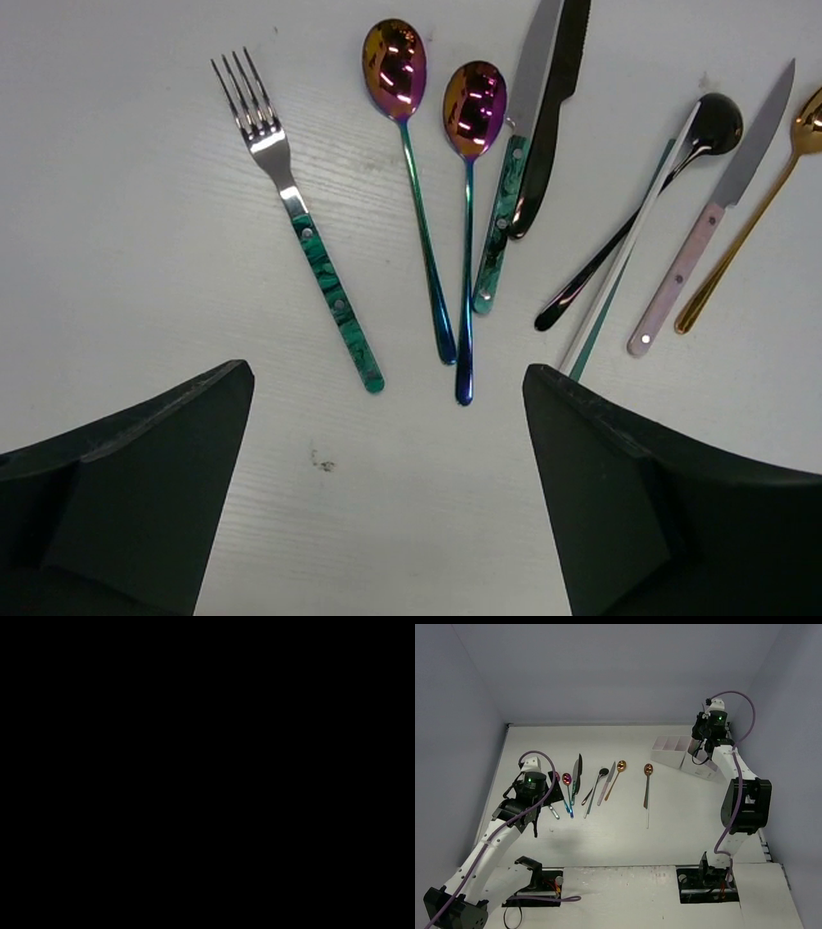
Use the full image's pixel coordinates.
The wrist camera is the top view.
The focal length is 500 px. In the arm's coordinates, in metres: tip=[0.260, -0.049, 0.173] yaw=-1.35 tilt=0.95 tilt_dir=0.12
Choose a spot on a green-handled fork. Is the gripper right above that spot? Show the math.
Green-handled fork: pixel (302, 219)
Where the gripper would land: (359, 358)
Gap right in the image ≈ -0.035 m
Gap up in the image ≈ 0.082 m
Image right, in the arm's axes = (cos(yaw), sin(yaw)) = (cos(-1.35), sin(-1.35)) = (0.219, -0.976)
Image up, in the arm's axes = (-sin(yaw), cos(yaw)) = (0.976, 0.219)
Move = gap right * image right + gap up * image up = -0.035 * (0.219, -0.976) + 0.082 * (0.976, 0.219) = (0.072, 0.052) m
New position = tip + move = (0.260, -0.049) + (0.072, 0.052) = (0.332, 0.003) m
Distance to move = sqrt(0.072^2 + 0.052^2) = 0.089 m
Lined up (within 0.02 m)? 0.089 >= 0.02, so no
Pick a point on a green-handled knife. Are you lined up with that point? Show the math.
Green-handled knife: pixel (504, 219)
Where the gripper would land: (359, 358)
Gap right in the image ≈ 0.087 m
Gap up in the image ≈ 0.087 m
Image right, in the arm's axes = (cos(yaw), sin(yaw)) = (cos(-1.35), sin(-1.35)) = (0.219, -0.976)
Image up, in the arm's axes = (-sin(yaw), cos(yaw)) = (0.976, 0.219)
Move = gap right * image right + gap up * image up = 0.087 * (0.219, -0.976) + 0.087 * (0.976, 0.219) = (0.104, -0.066) m
New position = tip + move = (0.260, -0.049) + (0.104, -0.066) = (0.364, -0.115) m
Distance to move = sqrt(0.104^2 + (-0.066)^2) = 0.123 m
Lined up (within 0.02 m)? 0.123 >= 0.02, so no
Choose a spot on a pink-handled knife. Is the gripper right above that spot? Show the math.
Pink-handled knife: pixel (700, 245)
Where the gripper would land: (359, 358)
Gap right in the image ≈ 0.223 m
Gap up in the image ≈ 0.075 m
Image right, in the arm's axes = (cos(yaw), sin(yaw)) = (cos(-1.35), sin(-1.35)) = (0.219, -0.976)
Image up, in the arm's axes = (-sin(yaw), cos(yaw)) = (0.976, 0.219)
Move = gap right * image right + gap up * image up = 0.223 * (0.219, -0.976) + 0.075 * (0.976, 0.219) = (0.122, -0.201) m
New position = tip + move = (0.260, -0.049) + (0.122, -0.201) = (0.382, -0.250) m
Distance to move = sqrt(0.122^2 + (-0.201)^2) = 0.235 m
Lined up (within 0.02 m)? 0.235 >= 0.02, so no
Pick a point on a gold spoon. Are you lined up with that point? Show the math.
Gold spoon: pixel (808, 122)
Where the gripper would land: (359, 358)
Gap right in the image ≈ 0.298 m
Gap up in the image ≈ 0.160 m
Image right, in the arm's axes = (cos(yaw), sin(yaw)) = (cos(-1.35), sin(-1.35)) = (0.219, -0.976)
Image up, in the arm's axes = (-sin(yaw), cos(yaw)) = (0.976, 0.219)
Move = gap right * image right + gap up * image up = 0.298 * (0.219, -0.976) + 0.160 * (0.976, 0.219) = (0.221, -0.256) m
New position = tip + move = (0.260, -0.049) + (0.221, -0.256) = (0.481, -0.305) m
Distance to move = sqrt(0.221^2 + (-0.256)^2) = 0.338 m
Lined up (within 0.02 m)? 0.338 >= 0.02, so no
